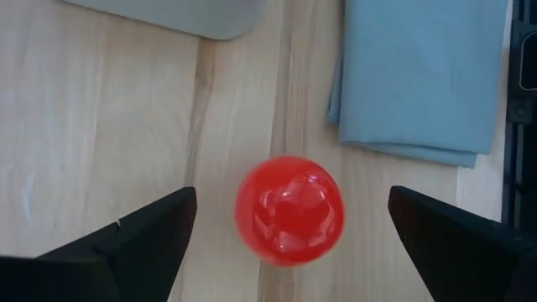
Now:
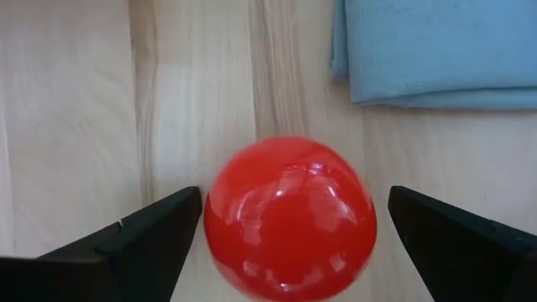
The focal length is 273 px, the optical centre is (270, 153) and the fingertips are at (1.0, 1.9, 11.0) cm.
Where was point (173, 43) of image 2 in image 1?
[224, 80]
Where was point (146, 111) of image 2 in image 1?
[197, 123]
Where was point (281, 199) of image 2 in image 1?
[289, 196]
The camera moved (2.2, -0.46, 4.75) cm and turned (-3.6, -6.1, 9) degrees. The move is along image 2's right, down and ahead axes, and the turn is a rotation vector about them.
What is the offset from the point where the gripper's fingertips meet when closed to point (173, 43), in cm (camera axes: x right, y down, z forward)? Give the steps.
Same point in image 1: (224, 80)
Lens distortion: small
Without the rotation = (224, 80) rotated by (3.6, 6.1, -9) degrees = (241, 68)
Disparity in x = 241 - 173 = 68 px
Pixels from centre = 241 - 270 = -29 px
Depth = (focal length · move right - pixels from centre · move ahead) / disparity = (273 · 2.2 - (-29) · 4.75) / 68 = (600.6 - (-137.75)) / 68 = 738.35 / 68 = 10.9 cm
Right of the camera = (x - centre x) · depth / focal length = (173 - 270) · 10.9 / 273 = -3.9 cm
Down from the camera = (y - centre y) · depth / focal length = (43 - 153) · 10.9 / 273 = -4.4 cm
Offset = (right, down, depth) - fingertips = (-3.9, -4.4, 10.9) - (1.0, 1.9, 11.0) = (-4.9, -6.3, -0.1) cm
Between the fingers? no
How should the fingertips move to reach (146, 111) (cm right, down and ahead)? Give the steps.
Same point in image 1: (197, 123)
Lens distortion: small
Without the rotation = (197, 123) rotated by (3.6, 6.1, -9) degrees = (222, 116)
Disparity in x = 222 - 146 = 76 px
Pixels from centre = 222 - 270 = -48 px
Depth = (focal length · move right - pixels from centre · move ahead) / disparity = (273 · 2.2 - (-48) · 4.75) / 76 = (600.6 - (-228)) / 76 = 828.6 / 76 = 10.9 cm
Right of the camera = (x - centre x) · depth / focal length = (146 - 270) · 10.9 / 273 = -5.0 cm
Down from the camera = (y - centre y) · depth / focal length = (111 - 153) · 10.9 / 273 = -1.7 cm
Offset = (right, down, depth) - fingertips = (-5.0, -1.7, 10.9) - (1.0, 1.9, 11.0) = (-6.0, -3.6, -0.1) cm
Between the fingers? no
